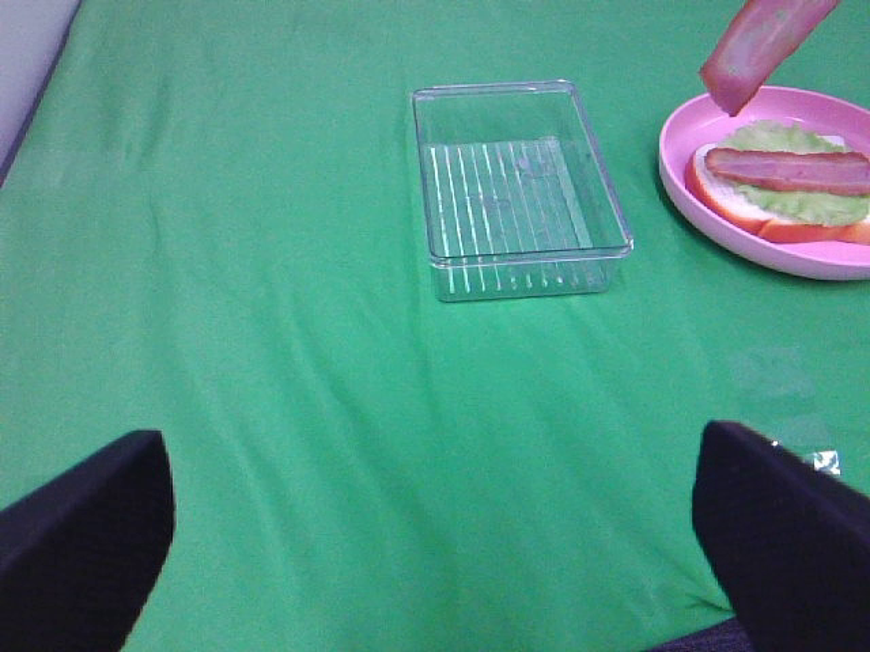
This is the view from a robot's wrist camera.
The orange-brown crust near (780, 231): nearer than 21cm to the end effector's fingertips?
No
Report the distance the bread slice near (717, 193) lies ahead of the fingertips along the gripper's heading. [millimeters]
About 388mm, forward only.
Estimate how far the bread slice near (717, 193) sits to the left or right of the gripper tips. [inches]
Just about 8in to the right.
